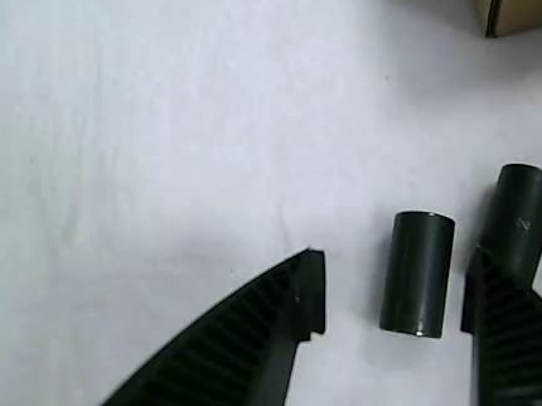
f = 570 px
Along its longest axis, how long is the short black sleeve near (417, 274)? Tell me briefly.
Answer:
Estimated 33 mm.
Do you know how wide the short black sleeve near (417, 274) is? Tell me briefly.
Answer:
Close to 17 mm.
